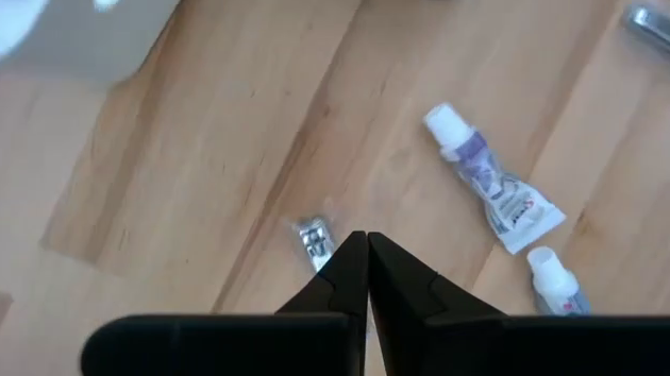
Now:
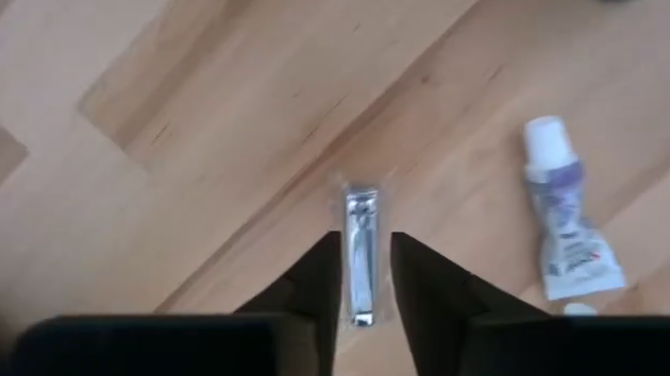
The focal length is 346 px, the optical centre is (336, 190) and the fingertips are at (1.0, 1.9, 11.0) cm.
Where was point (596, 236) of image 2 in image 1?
[521, 186]
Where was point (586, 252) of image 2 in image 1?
[521, 202]
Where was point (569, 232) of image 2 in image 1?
[496, 192]
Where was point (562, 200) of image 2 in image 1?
[477, 168]
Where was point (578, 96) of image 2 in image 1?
[458, 78]
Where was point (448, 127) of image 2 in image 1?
[362, 143]
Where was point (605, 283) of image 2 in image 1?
[550, 221]
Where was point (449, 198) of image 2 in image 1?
[388, 200]
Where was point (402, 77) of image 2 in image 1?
[308, 116]
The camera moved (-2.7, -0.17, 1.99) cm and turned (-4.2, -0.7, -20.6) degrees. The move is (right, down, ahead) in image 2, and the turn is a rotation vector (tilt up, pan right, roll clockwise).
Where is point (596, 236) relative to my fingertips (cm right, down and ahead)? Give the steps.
Same point in image 1: (521, 186)
Lens distortion: small
Without the rotation = (521, 186) rotated by (4.2, 0.7, 20.6) degrees = (520, 227)
Parallax in x = 520 - 596 = -76 px
Pixels from centre = 520 - 336 = 184 px
Depth = (focal length · move right - pixels from centre · move ahead) / parallax = (346 · (-2.7) - 184 · 1.99) / (-76) = (-934.2 - 366.16) / (-76) = -1300.36 / (-76) = 17.1 cm
Right of the camera ≈ 13.0 cm
Down from the camera ≈ 2.3 cm
From the fingertips = (right, down, depth) - fingertips = (13.0, 2.3, 17.1) - (1.0, 1.9, 11.0) = (12.0, 0.4, 6.1) cm
Between the fingers? no
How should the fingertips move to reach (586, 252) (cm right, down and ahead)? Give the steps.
Same point in image 1: (521, 202)
Lens distortion: small
Without the rotation = (521, 202) rotated by (4.2, 0.7, 20.6) degrees = (514, 242)
Parallax in x = 514 - 586 = -72 px
Pixels from centre = 514 - 336 = 178 px
Depth = (focal length · move right - pixels from centre · move ahead) / parallax = (346 · (-2.7) - 178 · 1.99) / (-72) = (-934.2 - 354.22) / (-72) = -1288.42 / (-72) = 17.9 cm
Right of the camera ≈ 13.1 cm
Down from the camera ≈ 3.3 cm
From the fingertips = (right, down, depth) - fingertips = (13.1, 3.3, 17.9) - (1.0, 1.9, 11.0) = (12.1, 1.4, 6.9) cm
Between the fingers? no
